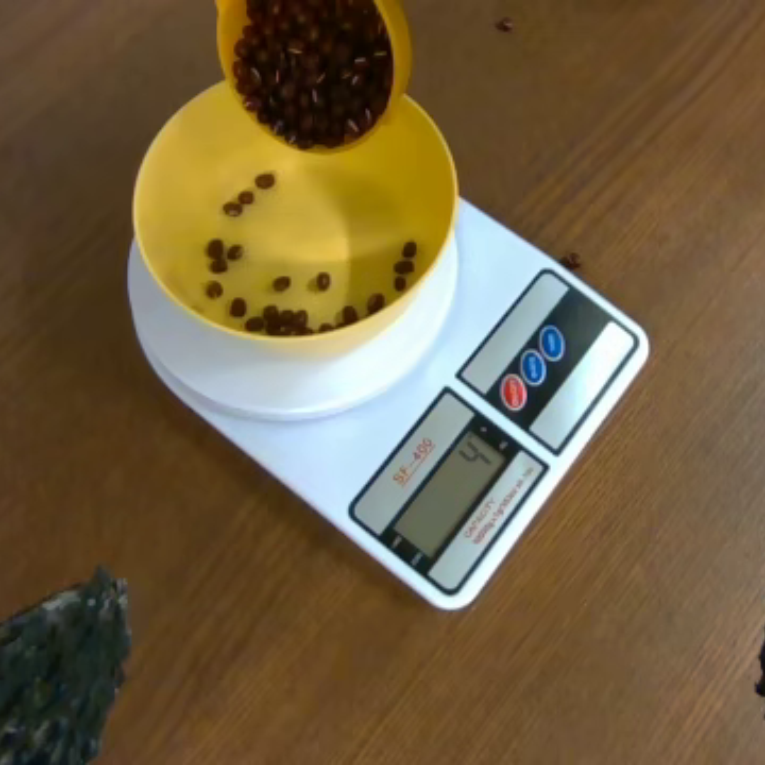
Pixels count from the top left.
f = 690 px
you're the gripper. is the scoop located at (315, 62) less than 300 mm from your fingertips?
A: No
B: Yes
B
Does the end effector need a leftward or rightward shift to align with the scale located at (487, 460)?
A: right
B: left
A
Measured only along the gripper's pointing direction, how far away from the fingertips is the scale located at (487, 460)?
A: 68 mm
B: 110 mm
C: 177 mm
D: 285 mm
C
